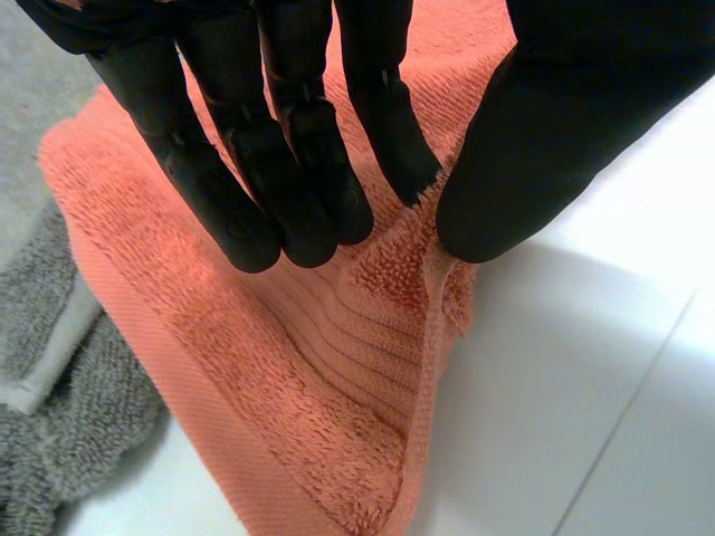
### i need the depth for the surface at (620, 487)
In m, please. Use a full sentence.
The z-distance from the camera to the surface at (620, 487) is 0.088 meters.

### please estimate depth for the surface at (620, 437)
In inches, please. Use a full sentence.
The camera is separated from the surface at (620, 437) by 3.6 inches.

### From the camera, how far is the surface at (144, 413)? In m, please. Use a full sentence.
The range from the camera to the surface at (144, 413) is 0.167 meters.

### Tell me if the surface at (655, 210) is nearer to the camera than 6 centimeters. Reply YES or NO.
NO

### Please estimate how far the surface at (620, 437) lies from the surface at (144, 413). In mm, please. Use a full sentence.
In the real scene, the surface at (620, 437) and the surface at (144, 413) are separated by 158 millimeters, point to point.

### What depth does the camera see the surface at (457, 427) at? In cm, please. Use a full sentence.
Seen from the camera, the surface at (457, 427) lies at a depth of 11.1 centimeters.

